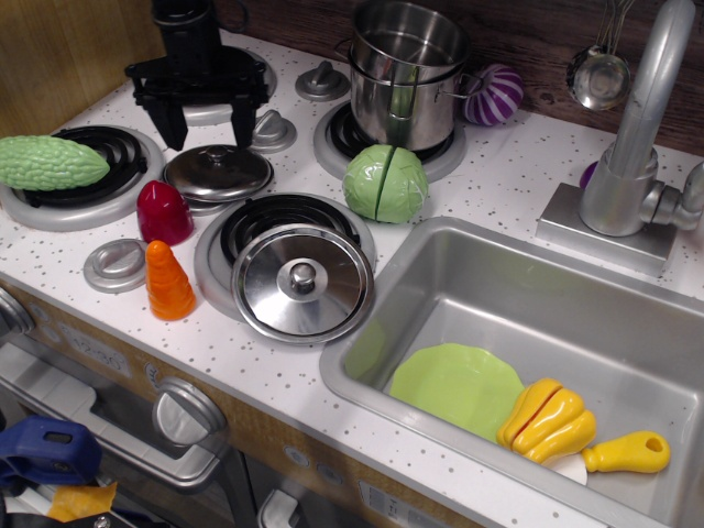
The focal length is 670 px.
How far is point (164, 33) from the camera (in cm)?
45.4
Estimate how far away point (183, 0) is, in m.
0.44
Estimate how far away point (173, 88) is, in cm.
50.1
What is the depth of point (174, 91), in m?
0.50
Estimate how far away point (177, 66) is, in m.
0.47
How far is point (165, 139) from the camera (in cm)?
51.7
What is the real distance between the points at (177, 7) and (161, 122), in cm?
9.5
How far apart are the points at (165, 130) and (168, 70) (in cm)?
4.7
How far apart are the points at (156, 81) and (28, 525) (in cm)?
33.5
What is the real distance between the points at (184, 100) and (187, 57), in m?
0.04
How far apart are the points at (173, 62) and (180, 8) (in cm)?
4.2
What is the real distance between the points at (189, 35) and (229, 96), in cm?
5.5
